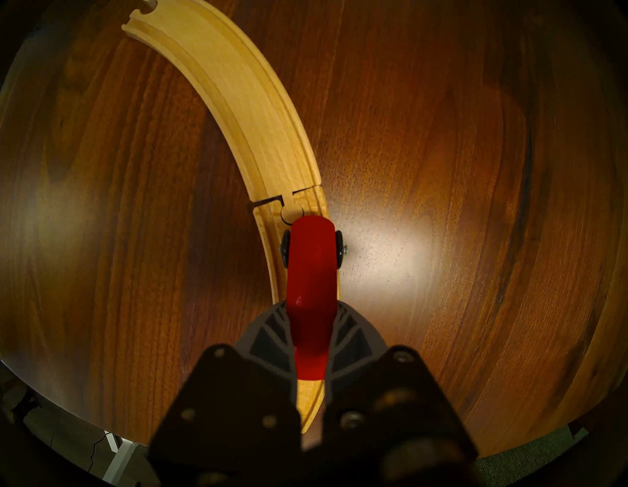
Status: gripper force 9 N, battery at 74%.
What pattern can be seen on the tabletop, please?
Dark brown wood grain

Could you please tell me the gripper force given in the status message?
The gripper force is 9 N.

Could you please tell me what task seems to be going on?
Placing a toy train on a track

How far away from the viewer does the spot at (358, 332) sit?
8.9 cm.

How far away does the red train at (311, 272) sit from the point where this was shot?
10.8 cm.

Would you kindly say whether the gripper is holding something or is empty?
The gripper is closed around a red object.

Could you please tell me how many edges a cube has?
A cube has 12 edges.

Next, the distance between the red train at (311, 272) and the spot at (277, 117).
8.3 cm.

